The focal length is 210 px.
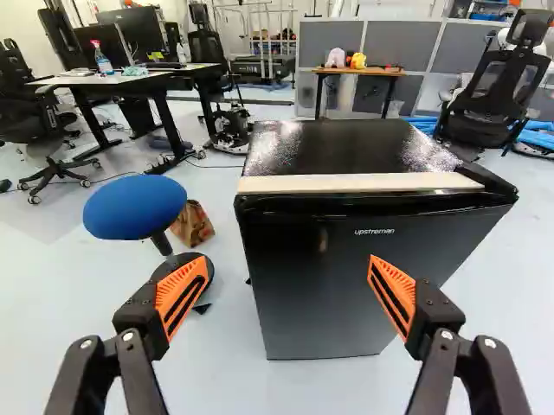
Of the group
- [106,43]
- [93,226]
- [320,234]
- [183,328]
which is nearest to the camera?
[320,234]

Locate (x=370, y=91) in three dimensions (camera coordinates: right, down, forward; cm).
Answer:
(112.9, -167.5, 272.4)

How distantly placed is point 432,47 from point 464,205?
3.083 meters

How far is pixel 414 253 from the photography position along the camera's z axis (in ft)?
1.309

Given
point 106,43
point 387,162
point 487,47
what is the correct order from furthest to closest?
1. point 487,47
2. point 106,43
3. point 387,162

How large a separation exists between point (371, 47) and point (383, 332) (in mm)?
3094

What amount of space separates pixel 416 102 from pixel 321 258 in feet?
10.675

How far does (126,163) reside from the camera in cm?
211.3

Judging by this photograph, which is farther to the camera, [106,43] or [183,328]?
[106,43]

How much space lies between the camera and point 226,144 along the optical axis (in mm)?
2194

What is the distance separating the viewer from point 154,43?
158.0cm

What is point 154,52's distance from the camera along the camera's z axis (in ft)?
5.290

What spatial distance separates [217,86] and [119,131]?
67.96 inches

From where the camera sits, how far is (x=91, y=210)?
58.6cm

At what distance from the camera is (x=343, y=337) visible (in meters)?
0.675

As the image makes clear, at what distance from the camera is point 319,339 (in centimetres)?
67.6

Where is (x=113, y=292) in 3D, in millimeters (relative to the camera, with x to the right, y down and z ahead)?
(-866, 382, 1020)

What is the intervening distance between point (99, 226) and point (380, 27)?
3.226 meters

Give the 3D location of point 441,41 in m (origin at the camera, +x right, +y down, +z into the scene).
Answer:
(1.750, -1.991, 2.250)

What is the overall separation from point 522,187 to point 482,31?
179.3 centimetres

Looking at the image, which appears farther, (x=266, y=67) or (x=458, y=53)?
(x=266, y=67)

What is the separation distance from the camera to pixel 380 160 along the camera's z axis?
41.3cm

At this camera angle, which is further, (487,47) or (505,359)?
(487,47)
